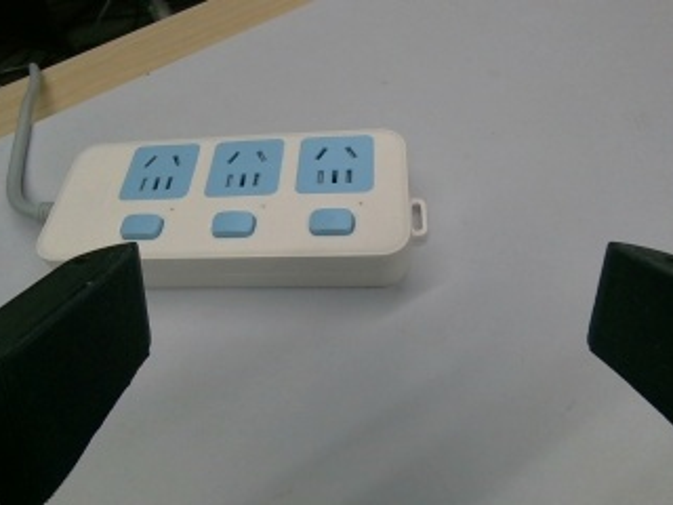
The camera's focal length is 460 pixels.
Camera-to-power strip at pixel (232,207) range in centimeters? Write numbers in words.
twenty centimetres
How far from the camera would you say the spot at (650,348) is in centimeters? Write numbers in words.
eight centimetres
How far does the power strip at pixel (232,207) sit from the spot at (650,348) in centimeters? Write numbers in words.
sixteen centimetres
